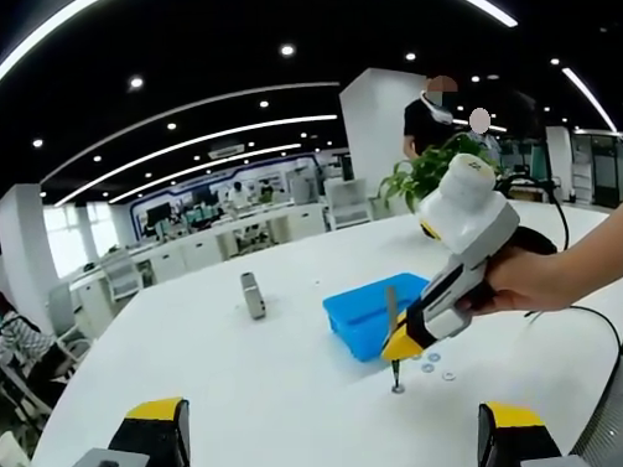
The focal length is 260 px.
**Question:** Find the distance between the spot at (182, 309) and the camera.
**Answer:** about 63.8cm

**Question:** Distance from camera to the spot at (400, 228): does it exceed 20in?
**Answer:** yes

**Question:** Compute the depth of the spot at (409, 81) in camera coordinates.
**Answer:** about 287.8cm

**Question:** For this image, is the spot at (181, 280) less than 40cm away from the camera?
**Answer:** no

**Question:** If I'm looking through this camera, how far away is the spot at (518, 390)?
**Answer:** about 17.5cm

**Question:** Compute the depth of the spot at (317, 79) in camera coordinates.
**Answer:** about 335.7cm

